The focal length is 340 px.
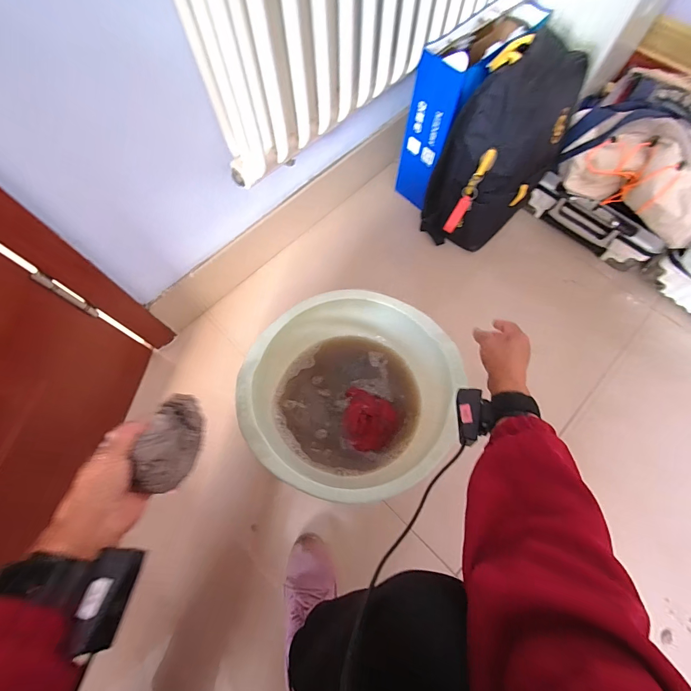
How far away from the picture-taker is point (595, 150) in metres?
0.677

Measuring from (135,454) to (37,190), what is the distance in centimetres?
39.2

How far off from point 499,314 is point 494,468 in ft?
2.614

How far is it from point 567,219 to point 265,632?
1.095 metres

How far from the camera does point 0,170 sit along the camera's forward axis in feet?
1.332

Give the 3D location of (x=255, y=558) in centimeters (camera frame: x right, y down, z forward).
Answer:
(-17.3, 41.1, 65.0)

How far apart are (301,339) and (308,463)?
262 millimetres

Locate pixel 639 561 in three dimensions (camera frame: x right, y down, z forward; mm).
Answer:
(676, 496, 775)

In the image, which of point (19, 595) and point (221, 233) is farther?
point (221, 233)

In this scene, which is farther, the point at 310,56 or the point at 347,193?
the point at 347,193

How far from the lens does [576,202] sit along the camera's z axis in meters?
0.783

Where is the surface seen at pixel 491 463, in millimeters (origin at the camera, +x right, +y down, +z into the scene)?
(147, 119, 340)

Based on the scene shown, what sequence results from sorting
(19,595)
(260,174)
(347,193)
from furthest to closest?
1. (347,193)
2. (260,174)
3. (19,595)

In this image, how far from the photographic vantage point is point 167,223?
64.5 cm

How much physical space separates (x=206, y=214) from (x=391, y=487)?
63.4 cm

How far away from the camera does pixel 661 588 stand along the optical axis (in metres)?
0.732

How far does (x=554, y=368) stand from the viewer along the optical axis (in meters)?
0.882

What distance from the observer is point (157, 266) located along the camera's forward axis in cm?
65.9

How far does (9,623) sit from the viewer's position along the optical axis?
0.233 metres

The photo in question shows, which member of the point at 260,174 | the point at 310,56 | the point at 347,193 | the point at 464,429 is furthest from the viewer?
the point at 347,193

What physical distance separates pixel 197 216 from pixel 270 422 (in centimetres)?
44.0

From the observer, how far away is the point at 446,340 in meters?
0.608

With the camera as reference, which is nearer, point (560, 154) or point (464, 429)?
point (464, 429)
